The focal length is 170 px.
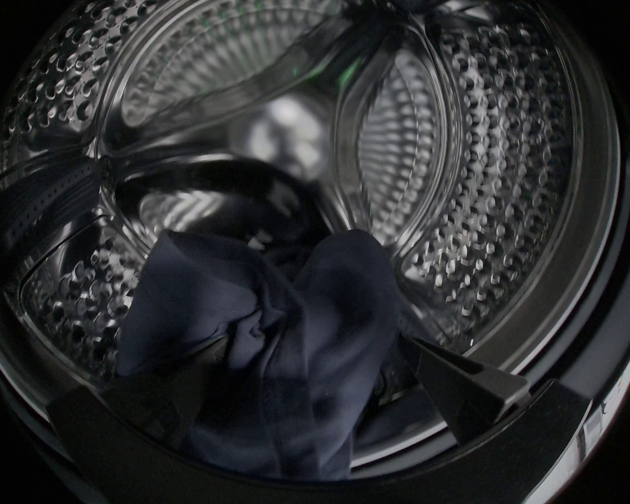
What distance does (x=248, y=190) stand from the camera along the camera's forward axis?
170mm

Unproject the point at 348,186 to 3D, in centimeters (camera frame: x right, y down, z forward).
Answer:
(3.9, -7.3, 18.3)

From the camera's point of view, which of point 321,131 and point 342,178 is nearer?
point 321,131

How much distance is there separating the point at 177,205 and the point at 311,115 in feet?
0.591

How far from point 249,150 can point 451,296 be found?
0.949ft

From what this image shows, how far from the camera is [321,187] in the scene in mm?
180

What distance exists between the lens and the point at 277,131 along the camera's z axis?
0.139 meters

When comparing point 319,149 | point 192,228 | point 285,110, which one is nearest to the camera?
point 285,110

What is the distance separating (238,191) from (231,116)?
0.077m

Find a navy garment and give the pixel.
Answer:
[327,289]

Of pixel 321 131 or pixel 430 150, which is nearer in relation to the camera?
pixel 321 131

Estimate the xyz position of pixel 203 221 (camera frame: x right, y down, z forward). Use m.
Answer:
(-0.136, -0.036, 0.185)

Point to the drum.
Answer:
[498,164]

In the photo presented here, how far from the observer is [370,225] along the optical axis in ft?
0.767

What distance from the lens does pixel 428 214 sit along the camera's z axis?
244 mm

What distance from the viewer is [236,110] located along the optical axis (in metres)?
0.117

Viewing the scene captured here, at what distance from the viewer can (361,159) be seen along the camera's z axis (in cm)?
16.7

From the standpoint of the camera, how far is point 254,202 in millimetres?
181

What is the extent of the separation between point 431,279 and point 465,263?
0.052 m
